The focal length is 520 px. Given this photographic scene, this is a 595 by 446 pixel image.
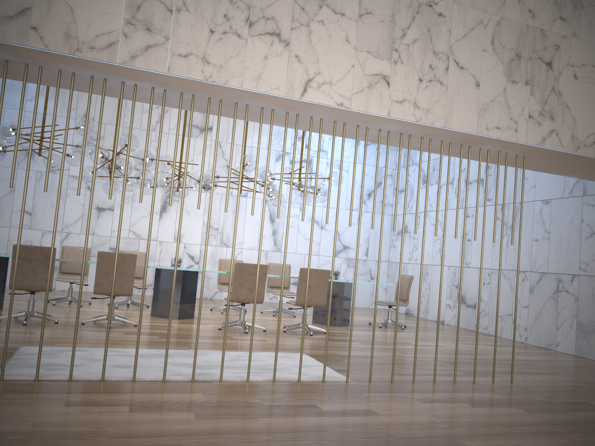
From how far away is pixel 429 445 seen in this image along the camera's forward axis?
10.9ft

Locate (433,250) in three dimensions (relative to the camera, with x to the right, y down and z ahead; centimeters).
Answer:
(313, 63, 1183)

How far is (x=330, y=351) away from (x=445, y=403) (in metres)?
2.27

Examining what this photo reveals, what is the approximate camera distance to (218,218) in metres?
12.3

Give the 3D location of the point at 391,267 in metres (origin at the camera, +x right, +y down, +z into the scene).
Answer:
(2.48, 1.17, 13.54)

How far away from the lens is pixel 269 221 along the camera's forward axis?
12.7 metres

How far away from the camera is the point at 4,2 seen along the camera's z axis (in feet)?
12.3

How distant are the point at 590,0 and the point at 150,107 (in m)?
4.87

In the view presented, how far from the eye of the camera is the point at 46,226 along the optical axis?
1103 cm

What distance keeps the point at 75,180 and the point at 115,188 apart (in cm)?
315

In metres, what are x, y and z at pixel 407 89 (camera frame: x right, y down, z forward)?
(1.04, -1.26, 4.85)

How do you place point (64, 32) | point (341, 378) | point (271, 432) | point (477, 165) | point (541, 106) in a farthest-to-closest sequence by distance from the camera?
point (477, 165)
point (541, 106)
point (341, 378)
point (64, 32)
point (271, 432)

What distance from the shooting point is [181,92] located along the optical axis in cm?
458

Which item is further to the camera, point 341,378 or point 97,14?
point 341,378

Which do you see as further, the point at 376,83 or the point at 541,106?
the point at 541,106

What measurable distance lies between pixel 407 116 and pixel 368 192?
8.81 metres

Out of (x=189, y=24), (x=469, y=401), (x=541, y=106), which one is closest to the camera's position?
(x=189, y=24)

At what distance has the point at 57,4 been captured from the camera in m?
3.87

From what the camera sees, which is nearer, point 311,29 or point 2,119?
point 311,29

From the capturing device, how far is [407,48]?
16.0 ft

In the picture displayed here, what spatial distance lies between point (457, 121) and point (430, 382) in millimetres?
2606

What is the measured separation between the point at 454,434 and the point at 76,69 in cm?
402

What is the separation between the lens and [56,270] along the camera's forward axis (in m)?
11.1
